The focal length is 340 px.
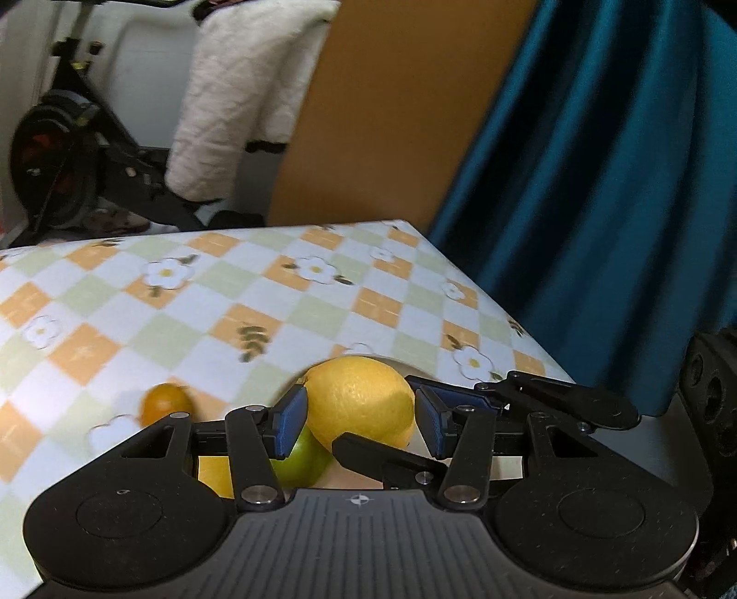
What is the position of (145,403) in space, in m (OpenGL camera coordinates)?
(-0.144, -0.060, -0.191)

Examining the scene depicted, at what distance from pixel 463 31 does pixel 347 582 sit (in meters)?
0.67

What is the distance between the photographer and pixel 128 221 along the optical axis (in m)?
1.08

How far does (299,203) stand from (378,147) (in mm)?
184

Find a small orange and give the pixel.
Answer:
(166, 406)

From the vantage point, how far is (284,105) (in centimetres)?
64.7

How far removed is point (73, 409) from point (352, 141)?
565mm

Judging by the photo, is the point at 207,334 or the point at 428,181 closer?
the point at 207,334

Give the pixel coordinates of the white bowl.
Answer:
(417, 369)

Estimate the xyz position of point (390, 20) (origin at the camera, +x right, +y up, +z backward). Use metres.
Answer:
(0.048, 0.473, -0.410)

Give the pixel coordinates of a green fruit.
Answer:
(302, 459)

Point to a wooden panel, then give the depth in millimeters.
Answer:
(392, 115), 528 millimeters

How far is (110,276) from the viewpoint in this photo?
29.8cm

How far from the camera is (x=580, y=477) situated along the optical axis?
0.06 metres

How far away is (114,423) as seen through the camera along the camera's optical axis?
0.20m

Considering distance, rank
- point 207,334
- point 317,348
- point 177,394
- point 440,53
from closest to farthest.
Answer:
point 177,394 → point 207,334 → point 317,348 → point 440,53

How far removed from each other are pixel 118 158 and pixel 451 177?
762 mm

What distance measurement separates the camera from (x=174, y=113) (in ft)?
3.11

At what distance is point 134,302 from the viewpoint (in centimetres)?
28.8

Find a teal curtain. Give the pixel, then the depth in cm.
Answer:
(599,184), 44.9 cm

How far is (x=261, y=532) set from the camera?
0.05 meters

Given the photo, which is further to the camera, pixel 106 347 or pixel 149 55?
pixel 149 55

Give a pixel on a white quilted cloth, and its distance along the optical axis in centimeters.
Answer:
[240, 92], 56.2 centimeters
